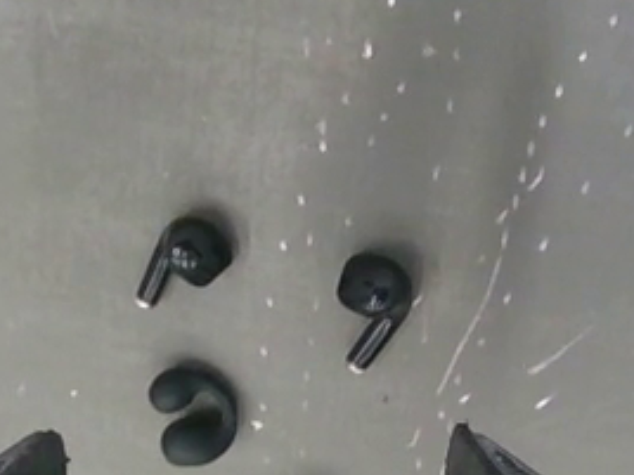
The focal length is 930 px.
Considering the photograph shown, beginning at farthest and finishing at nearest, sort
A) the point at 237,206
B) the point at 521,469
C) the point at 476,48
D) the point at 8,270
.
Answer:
1. the point at 8,270
2. the point at 237,206
3. the point at 476,48
4. the point at 521,469

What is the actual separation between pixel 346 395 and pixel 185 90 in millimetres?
87

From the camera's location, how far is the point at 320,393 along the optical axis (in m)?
0.241

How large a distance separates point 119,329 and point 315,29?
9.6cm

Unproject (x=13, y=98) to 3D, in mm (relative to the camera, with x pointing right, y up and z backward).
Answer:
(-78, 35, -238)

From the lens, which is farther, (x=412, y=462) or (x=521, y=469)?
(x=412, y=462)

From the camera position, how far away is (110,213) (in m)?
0.241

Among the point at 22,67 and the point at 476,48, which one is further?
the point at 22,67

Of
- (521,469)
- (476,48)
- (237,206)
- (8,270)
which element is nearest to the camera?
(521,469)

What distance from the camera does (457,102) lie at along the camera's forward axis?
212 millimetres

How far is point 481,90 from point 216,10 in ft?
0.208

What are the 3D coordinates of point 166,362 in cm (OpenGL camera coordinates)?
(-4.1, -3.4, -25.0)

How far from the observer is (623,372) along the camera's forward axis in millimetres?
220

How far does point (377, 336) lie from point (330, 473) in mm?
46

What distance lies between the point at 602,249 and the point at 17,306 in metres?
0.155

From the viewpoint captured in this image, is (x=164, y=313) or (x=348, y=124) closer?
(x=348, y=124)

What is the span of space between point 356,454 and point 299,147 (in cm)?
8.3

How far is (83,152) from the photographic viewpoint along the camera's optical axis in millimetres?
238

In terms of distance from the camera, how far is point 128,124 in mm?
233

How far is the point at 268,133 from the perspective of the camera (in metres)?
0.224

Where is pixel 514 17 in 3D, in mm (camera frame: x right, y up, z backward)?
(42, 46, -204)

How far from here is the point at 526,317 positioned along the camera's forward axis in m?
0.222

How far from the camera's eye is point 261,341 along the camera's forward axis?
0.791 feet
